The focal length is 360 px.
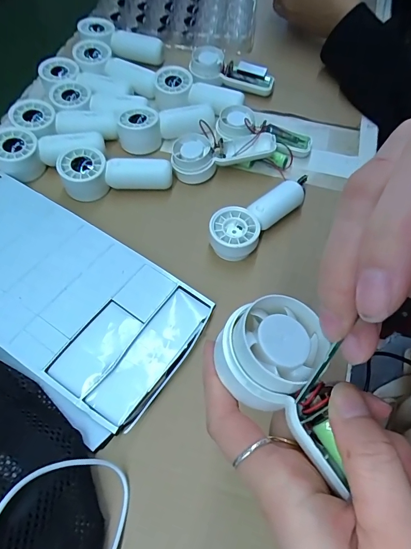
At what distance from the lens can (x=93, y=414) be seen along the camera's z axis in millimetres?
263

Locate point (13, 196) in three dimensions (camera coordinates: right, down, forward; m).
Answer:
(-0.193, -0.078, 0.370)

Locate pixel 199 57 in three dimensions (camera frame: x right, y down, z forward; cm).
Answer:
(-0.8, -27.1, 47.0)

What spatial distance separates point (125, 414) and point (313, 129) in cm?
38.8

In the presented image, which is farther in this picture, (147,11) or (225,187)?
(147,11)

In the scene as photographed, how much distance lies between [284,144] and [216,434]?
349 millimetres

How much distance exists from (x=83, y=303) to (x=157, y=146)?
8.56 inches

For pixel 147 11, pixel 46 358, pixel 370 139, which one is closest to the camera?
pixel 46 358

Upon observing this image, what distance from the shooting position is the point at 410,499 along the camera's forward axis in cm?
10.6

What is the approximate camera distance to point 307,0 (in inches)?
18.62

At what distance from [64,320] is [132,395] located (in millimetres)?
83

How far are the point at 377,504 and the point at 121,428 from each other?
0.643 ft

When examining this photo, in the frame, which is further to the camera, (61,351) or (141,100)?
(141,100)

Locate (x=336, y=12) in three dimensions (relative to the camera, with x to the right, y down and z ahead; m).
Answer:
(0.166, -0.328, 0.470)

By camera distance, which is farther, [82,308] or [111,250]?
[111,250]

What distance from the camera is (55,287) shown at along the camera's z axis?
12.11 inches

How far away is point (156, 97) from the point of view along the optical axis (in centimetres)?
46.3

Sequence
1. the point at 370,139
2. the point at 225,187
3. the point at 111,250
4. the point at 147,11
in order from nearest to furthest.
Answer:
the point at 111,250, the point at 225,187, the point at 370,139, the point at 147,11

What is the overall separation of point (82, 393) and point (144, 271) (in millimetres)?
114

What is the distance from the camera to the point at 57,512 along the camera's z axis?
20.9cm

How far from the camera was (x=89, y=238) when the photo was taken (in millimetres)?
338

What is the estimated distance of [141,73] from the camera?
463mm

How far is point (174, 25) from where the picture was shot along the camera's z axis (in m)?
0.536
